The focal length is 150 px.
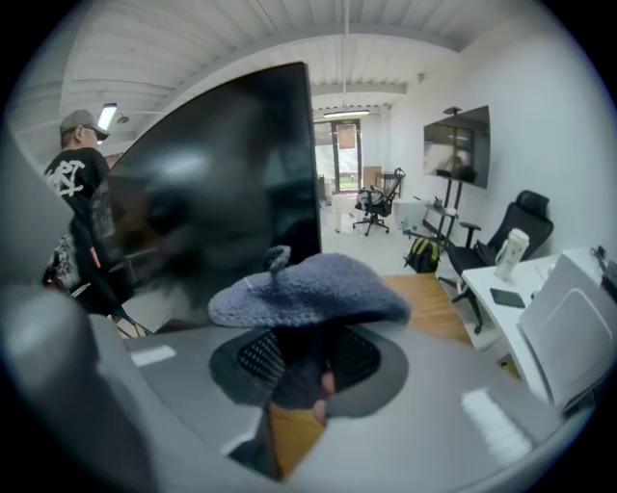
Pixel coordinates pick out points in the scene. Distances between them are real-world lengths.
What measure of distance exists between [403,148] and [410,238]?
7.619 ft

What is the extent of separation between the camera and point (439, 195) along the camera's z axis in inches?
70.34

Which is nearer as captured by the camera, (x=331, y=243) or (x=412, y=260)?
(x=412, y=260)

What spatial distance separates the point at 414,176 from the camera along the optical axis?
249.0cm

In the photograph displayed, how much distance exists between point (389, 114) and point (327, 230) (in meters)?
3.88

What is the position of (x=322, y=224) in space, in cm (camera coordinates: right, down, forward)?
(22.6, -29.2, 278.8)

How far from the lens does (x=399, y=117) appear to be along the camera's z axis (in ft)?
8.35

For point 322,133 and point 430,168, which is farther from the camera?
point 322,133

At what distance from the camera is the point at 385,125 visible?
3305 mm

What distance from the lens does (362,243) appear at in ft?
6.76

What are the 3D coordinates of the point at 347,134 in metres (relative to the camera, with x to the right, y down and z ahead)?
(1.204, -3.470, 4.060)

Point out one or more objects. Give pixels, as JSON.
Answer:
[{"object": "dark screen", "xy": [223, 203]}, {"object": "blue-grey knitted cloth", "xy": [308, 290]}]

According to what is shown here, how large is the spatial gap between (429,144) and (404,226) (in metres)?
1.37

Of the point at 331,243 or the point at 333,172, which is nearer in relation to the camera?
the point at 331,243

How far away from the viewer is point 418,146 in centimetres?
212.3

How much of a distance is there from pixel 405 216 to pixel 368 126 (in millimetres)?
3447

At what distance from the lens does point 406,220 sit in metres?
2.24

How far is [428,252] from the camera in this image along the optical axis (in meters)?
1.24
